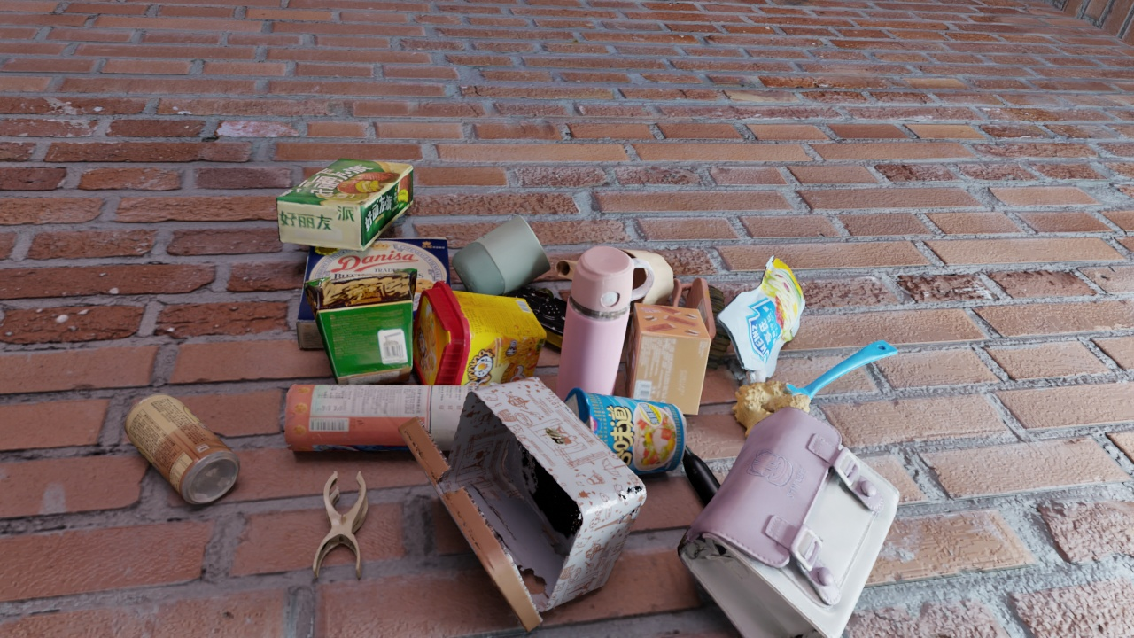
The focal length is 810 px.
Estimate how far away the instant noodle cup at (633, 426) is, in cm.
83.1
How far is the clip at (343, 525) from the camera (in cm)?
74.6
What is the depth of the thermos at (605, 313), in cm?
86.9
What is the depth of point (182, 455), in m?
0.751
